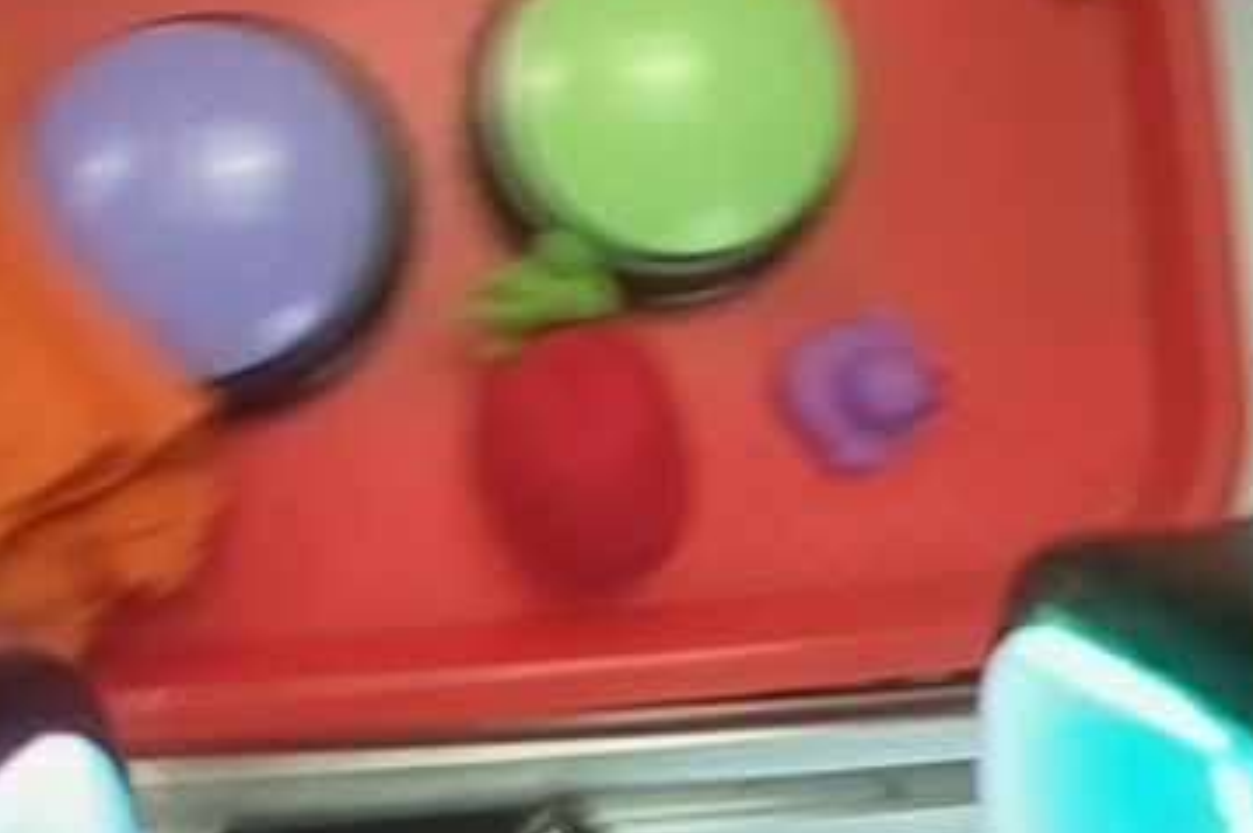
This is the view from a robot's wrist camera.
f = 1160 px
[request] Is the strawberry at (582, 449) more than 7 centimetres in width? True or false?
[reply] False.
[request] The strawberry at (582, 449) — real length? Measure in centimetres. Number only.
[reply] 6.8
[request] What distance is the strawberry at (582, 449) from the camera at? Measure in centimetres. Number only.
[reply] 22.1
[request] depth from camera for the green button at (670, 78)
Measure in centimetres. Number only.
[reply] 23.6
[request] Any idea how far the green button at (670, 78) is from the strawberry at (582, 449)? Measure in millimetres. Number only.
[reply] 77
